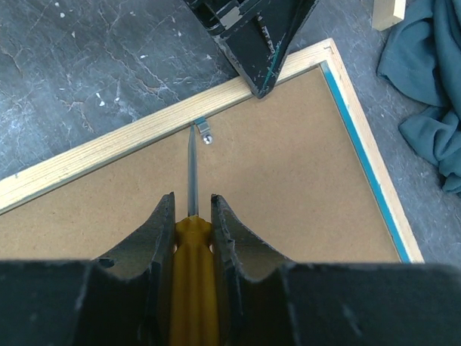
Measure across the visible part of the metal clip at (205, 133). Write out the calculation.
Actual size ≈ 1.9 cm
Opposite edges: (198, 118), (210, 143)
Size in the image = √((210 − 198)² + (143 − 118)²) = 28 px
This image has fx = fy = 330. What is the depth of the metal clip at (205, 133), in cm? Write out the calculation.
Depth = focal length × actual size / size in the image = 330 × 1.9 / 28 = 22.4 cm
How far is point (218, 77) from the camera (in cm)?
23.9
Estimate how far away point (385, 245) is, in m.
0.270
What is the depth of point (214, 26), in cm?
15.4
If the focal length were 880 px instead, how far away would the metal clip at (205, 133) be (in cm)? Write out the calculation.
Depth = focal length × actual size / size in the image = 880 × 1.9 / 28 = 59.7 cm
